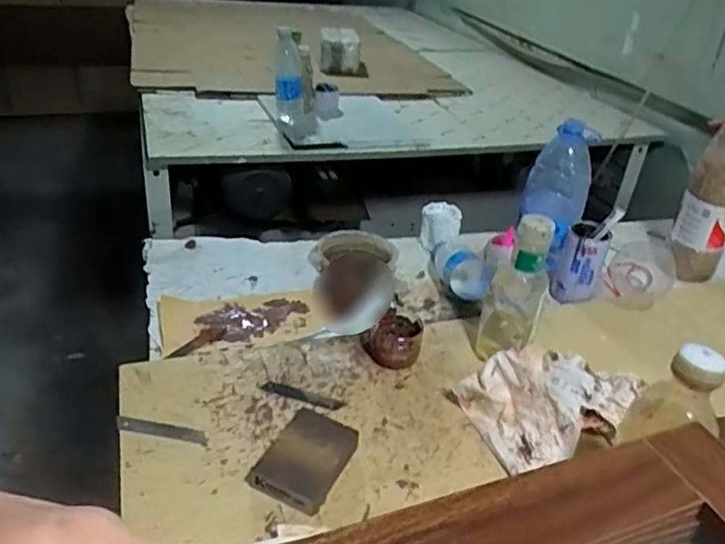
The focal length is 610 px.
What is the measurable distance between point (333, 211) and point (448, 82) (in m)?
0.598

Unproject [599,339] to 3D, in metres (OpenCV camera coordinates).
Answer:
(0.340, 0.097, 0.878)

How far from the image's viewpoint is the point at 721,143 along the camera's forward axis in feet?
3.131

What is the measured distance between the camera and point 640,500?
309mm

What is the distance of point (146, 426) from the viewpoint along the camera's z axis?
644 millimetres

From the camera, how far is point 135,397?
680 millimetres

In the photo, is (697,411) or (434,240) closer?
(697,411)

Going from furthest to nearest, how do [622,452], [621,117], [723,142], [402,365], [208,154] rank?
[621,117] → [208,154] → [723,142] → [402,365] → [622,452]

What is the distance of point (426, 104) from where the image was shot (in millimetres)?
1741

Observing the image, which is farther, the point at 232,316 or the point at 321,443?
the point at 232,316

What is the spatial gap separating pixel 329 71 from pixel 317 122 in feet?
1.308

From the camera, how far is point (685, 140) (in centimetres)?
169.3

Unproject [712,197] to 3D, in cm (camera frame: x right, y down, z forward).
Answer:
(55.9, -11.8, 97.9)

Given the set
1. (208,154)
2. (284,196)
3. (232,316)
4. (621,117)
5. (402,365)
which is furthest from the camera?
(621,117)

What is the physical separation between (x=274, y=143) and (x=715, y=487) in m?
1.138

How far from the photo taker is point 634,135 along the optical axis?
163.4 cm

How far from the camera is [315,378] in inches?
29.13

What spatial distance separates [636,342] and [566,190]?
260mm

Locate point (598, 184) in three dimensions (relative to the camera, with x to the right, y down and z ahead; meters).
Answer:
(0.659, -0.244, 1.713)

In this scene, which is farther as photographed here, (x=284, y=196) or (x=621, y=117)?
(x=621, y=117)

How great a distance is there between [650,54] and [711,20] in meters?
0.285

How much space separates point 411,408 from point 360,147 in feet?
2.652

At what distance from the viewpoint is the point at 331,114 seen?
1515mm
